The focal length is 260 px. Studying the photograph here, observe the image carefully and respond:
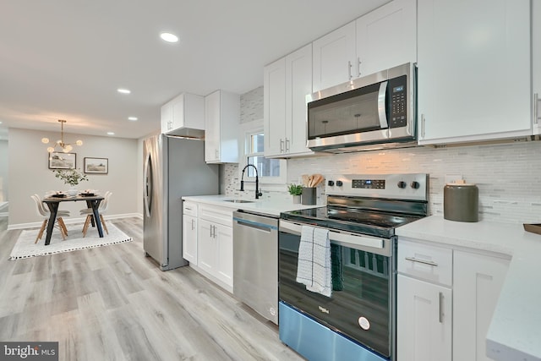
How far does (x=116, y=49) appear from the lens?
7.78 ft

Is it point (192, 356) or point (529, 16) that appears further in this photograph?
point (192, 356)

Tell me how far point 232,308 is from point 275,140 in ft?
5.32

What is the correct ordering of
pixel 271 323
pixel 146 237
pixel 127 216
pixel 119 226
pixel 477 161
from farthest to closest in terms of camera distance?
pixel 127 216 > pixel 119 226 > pixel 146 237 > pixel 271 323 > pixel 477 161

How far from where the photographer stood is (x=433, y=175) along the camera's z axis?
174cm

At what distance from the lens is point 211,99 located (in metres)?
3.58

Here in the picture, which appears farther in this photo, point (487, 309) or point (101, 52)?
point (101, 52)

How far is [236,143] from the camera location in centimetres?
354

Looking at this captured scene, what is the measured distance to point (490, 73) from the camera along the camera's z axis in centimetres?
130

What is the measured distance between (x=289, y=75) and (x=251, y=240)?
1.54 m

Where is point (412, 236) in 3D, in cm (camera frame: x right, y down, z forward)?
(70, 28, 126)

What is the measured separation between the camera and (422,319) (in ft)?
4.07

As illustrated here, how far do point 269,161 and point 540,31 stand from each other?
2433 mm

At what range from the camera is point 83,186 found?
6938 mm

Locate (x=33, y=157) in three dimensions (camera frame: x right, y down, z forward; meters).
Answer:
(-5.80, -0.56, 6.26)

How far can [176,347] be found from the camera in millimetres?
1812

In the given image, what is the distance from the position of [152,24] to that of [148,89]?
1.61m

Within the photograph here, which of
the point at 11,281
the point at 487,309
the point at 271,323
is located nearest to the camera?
the point at 487,309

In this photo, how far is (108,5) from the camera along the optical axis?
1.77 meters

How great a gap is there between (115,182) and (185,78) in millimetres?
5683

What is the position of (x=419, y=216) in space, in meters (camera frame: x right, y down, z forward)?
(0.99, 0.24, 1.70)

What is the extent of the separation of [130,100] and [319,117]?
3246mm

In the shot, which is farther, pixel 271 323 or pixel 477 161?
pixel 271 323
